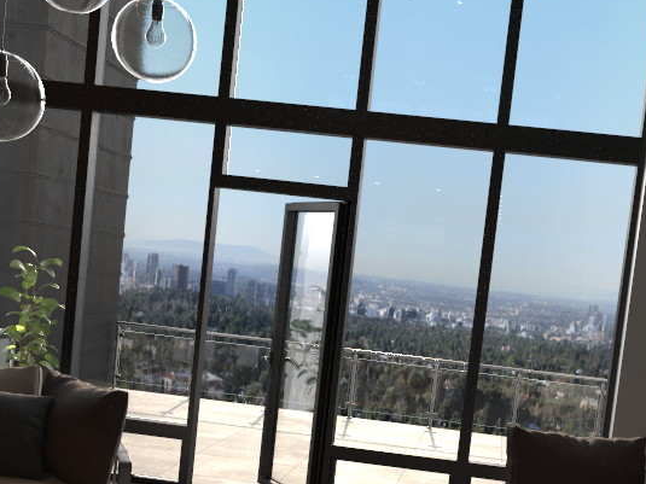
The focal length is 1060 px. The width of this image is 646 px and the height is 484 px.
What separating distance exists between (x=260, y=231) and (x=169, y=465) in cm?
1799

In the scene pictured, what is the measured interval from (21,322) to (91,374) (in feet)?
1.86

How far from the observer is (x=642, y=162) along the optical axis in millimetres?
6251

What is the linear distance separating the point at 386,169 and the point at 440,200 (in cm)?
38

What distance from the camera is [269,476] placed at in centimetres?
724

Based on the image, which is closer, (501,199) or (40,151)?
(501,199)

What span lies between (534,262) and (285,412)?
198 centimetres

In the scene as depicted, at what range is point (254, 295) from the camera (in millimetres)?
24590

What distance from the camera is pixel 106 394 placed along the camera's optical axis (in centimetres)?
487

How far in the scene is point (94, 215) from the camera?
6.90 meters

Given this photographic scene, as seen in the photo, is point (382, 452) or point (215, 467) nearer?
point (382, 452)

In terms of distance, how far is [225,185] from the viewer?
6.66 meters

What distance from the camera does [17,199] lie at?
699 centimetres

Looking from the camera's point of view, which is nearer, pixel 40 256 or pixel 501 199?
pixel 501 199

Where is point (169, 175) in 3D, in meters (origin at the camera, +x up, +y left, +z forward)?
(0.41, 0.96, 6.83)

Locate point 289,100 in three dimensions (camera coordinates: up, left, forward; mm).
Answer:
(860, 204, 6723)

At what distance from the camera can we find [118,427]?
15.8 feet

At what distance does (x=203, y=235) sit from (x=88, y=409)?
6.83ft

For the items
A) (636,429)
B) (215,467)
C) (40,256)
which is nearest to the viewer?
(636,429)

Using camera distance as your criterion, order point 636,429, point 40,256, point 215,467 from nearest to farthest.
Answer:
point 636,429 → point 40,256 → point 215,467

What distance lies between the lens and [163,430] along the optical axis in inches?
262

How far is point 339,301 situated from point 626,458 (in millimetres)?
2197

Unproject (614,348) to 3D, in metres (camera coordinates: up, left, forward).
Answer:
(-0.63, -1.74, 6.22)
